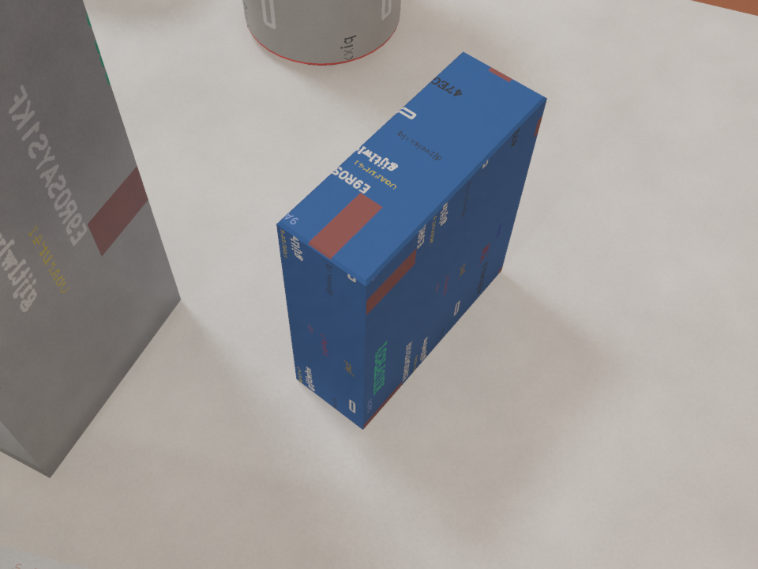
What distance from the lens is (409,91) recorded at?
34.7 cm

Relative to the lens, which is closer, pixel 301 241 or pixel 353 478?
pixel 301 241

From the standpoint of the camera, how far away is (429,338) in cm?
27.1

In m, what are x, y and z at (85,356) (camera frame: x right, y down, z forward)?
(-0.085, 0.021, 0.247)

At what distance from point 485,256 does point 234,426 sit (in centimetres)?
9.5

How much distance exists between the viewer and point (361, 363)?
0.756 ft

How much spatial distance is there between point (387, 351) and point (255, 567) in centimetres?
7.3

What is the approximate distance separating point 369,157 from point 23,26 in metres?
0.084

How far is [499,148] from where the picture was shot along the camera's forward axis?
220 millimetres

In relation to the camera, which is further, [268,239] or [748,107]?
[748,107]

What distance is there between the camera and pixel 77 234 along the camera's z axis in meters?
0.219

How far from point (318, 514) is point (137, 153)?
0.156 m

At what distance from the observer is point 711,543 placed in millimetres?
252

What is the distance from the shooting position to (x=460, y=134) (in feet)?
0.724

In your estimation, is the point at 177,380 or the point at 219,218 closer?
the point at 177,380

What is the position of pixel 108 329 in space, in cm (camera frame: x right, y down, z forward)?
(-8.0, 1.3, 25.4)

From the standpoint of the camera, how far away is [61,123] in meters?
0.196
